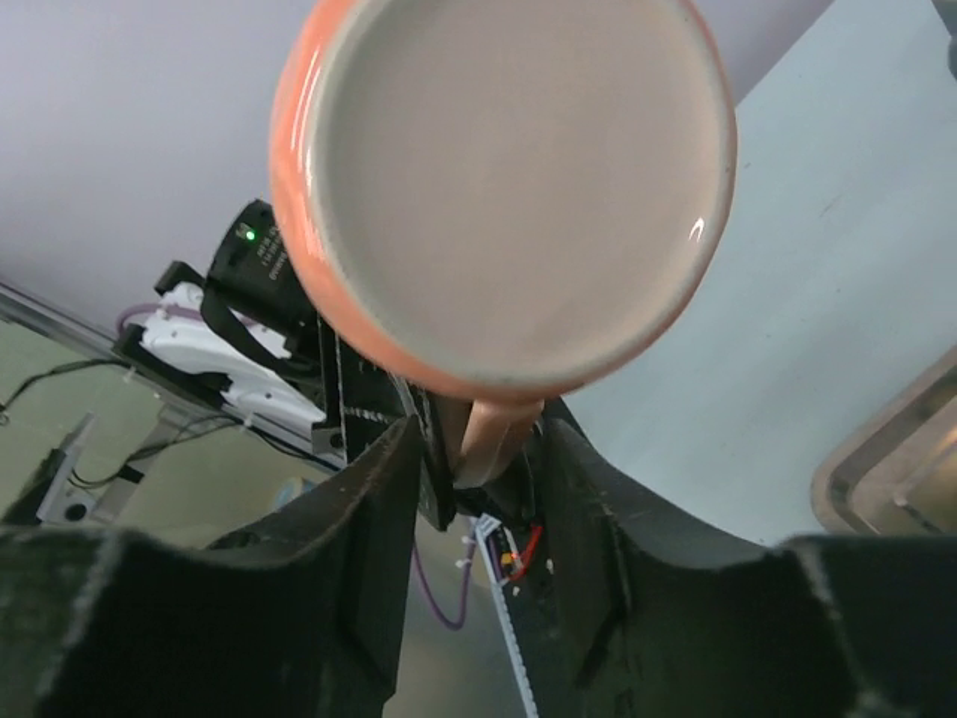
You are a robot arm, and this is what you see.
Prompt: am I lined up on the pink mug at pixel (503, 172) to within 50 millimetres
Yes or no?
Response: No.

